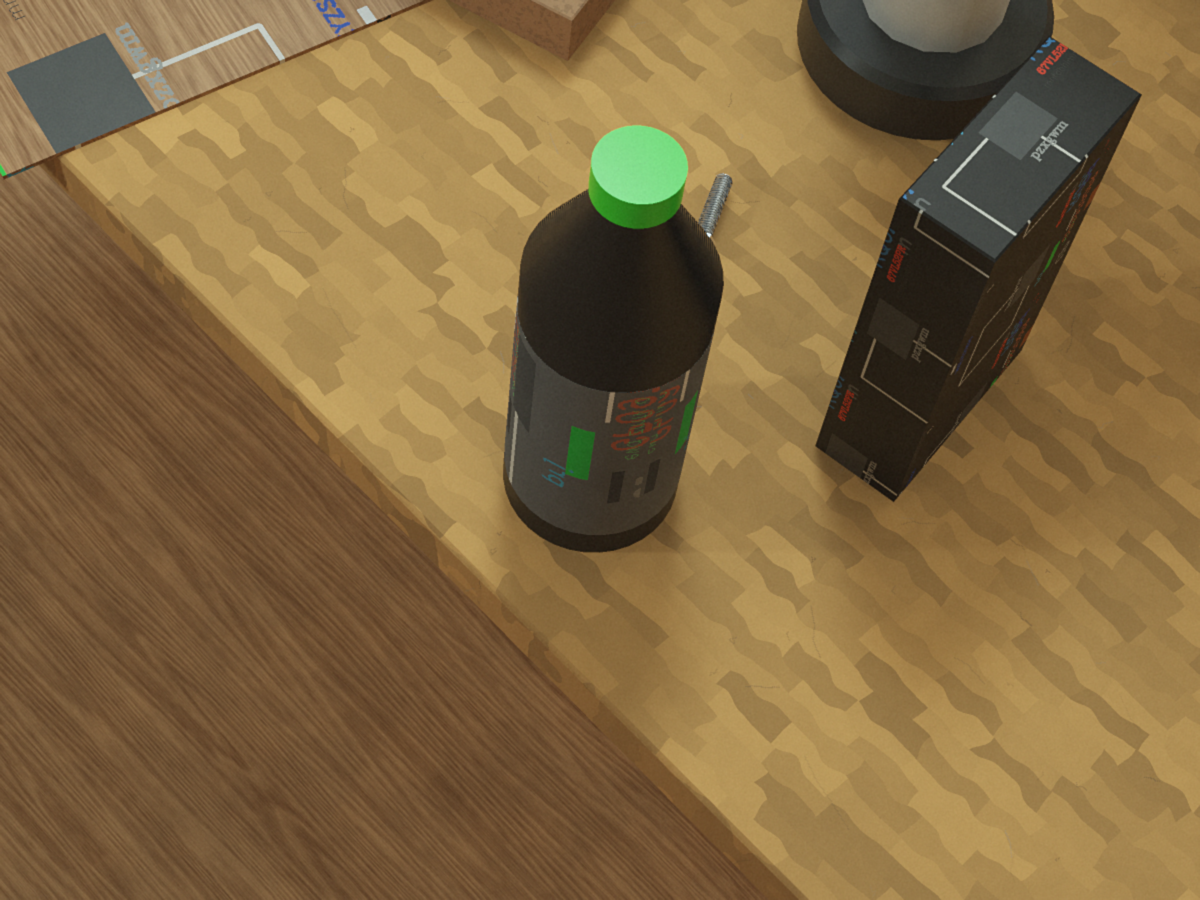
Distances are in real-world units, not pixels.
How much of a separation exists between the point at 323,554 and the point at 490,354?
79.6 cm

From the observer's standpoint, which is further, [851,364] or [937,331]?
[851,364]

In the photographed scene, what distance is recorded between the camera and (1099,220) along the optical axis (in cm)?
92.7

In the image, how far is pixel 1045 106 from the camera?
73.9 centimetres

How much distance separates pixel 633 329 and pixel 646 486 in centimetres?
10.5

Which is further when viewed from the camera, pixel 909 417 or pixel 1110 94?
pixel 909 417

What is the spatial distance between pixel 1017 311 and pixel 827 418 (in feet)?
0.273

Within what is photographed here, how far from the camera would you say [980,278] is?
0.717 m

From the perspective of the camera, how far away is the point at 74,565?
1.620 metres

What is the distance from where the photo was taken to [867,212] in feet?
3.017

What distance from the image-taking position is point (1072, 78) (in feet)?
2.447

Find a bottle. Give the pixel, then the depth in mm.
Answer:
(610,349), 707 mm

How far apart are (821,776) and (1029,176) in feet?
0.754

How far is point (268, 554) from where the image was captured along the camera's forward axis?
1637 mm

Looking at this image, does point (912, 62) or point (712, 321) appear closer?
point (712, 321)

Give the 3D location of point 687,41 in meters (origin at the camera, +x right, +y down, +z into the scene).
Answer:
(0.038, -0.179, 0.957)

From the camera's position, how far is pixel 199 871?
1.514 m

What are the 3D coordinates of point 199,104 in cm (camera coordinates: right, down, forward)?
(-16.9, -14.6, 91.9)
